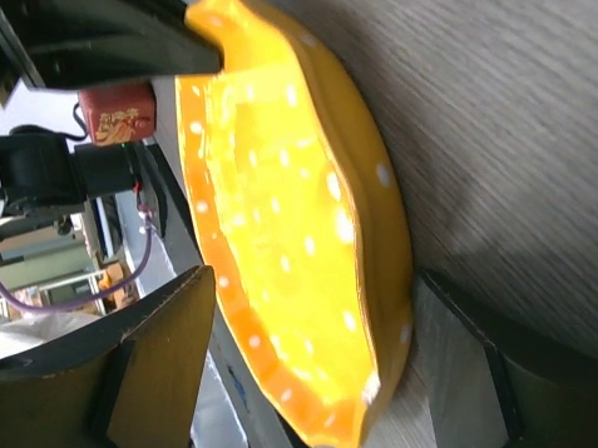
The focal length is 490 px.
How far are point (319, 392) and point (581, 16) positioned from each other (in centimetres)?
18.2

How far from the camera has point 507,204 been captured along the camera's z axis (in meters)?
0.114

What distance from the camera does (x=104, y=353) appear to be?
3.17 inches

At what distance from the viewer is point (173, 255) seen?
525mm

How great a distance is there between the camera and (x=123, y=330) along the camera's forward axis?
0.308ft

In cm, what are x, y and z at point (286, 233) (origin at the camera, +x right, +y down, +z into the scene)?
(-0.5, 0.4, 21.7)

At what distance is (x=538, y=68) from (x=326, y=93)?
2.29 inches

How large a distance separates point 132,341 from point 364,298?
0.069 m

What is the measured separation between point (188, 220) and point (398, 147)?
33.7cm

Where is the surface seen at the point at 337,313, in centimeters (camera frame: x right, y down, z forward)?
(1.5, 3.5, 19.2)

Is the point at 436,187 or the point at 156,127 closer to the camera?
the point at 436,187

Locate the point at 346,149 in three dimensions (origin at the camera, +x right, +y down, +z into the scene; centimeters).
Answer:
(1.3, -2.0, 13.4)

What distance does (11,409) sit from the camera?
5.5cm

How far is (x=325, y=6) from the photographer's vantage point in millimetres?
160

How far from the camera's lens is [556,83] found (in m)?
0.094

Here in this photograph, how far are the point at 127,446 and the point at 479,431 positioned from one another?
0.205 ft

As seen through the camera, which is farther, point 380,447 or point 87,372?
point 380,447

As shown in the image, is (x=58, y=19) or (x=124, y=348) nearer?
(x=124, y=348)

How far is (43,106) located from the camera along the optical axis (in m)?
0.773

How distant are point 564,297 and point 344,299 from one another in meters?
0.091

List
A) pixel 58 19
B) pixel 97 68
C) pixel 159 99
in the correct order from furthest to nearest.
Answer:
pixel 159 99 → pixel 97 68 → pixel 58 19

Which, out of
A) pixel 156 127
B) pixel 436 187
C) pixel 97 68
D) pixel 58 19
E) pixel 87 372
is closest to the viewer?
pixel 87 372

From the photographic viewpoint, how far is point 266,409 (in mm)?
361
